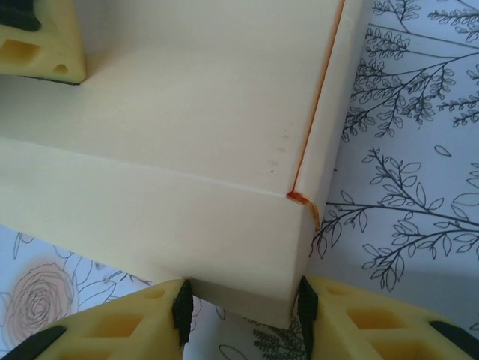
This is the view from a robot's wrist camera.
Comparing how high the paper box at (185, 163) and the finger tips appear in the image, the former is higher.
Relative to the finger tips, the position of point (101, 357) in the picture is lower.
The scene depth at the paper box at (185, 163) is 8.1 cm.
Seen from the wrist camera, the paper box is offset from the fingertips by 1.7 cm to the left.
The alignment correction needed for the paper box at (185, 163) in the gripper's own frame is 1.7 cm to the left and 4.2 cm up.
